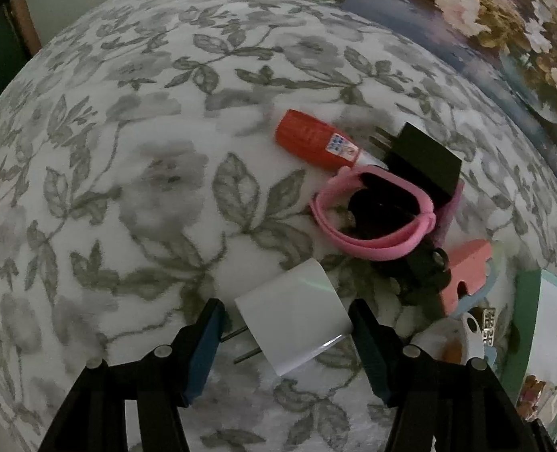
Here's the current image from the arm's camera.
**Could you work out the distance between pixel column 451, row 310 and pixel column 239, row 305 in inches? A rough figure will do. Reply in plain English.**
The actual distance between pixel column 451, row 310 and pixel column 239, row 305 is close to 5 inches.

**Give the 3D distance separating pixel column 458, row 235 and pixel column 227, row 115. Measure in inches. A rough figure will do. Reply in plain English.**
Between pixel column 458, row 235 and pixel column 227, row 115, the distance is 7 inches.

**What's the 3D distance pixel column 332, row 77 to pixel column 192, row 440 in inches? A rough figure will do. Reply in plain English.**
Pixel column 332, row 77 and pixel column 192, row 440 sit about 11 inches from each other.

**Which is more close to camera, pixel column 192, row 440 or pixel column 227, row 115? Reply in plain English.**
From the camera's viewpoint, the closer of pixel column 192, row 440 and pixel column 227, row 115 is pixel column 192, row 440.

